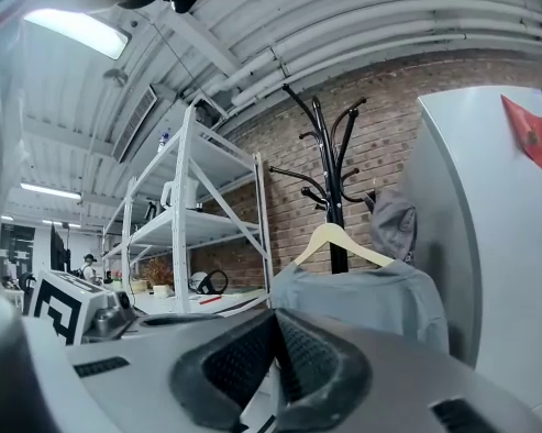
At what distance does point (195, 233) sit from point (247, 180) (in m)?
0.567

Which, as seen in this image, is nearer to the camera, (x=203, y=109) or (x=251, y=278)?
(x=251, y=278)

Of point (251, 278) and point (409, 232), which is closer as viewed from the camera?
point (409, 232)

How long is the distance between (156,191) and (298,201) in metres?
1.192

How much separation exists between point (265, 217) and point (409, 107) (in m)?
1.203

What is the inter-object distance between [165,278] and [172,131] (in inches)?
56.97

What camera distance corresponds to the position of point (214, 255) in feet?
4.677

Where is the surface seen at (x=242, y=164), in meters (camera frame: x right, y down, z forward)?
(-0.197, -0.361, 1.121)

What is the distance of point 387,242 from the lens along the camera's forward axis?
341 mm

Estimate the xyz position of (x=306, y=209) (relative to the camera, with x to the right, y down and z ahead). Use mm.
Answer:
(225, -47, 1052)

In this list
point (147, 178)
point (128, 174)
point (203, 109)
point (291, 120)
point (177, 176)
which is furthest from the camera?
point (128, 174)

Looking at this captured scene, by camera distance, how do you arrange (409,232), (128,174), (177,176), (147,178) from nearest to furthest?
(409,232)
(177,176)
(147,178)
(128,174)

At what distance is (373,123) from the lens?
894mm

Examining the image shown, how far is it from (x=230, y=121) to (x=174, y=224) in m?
1.499

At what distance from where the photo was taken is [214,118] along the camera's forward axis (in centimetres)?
167.0

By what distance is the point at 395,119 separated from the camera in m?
0.818

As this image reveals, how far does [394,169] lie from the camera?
2.620 ft

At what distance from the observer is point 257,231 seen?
1.089m

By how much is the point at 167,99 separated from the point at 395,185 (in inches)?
74.51

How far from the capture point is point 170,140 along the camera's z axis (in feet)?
2.616

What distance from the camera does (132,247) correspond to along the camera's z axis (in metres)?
1.155

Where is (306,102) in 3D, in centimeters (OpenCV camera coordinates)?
(27.6, -91.9, 119.4)

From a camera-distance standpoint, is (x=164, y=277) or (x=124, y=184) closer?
(x=164, y=277)
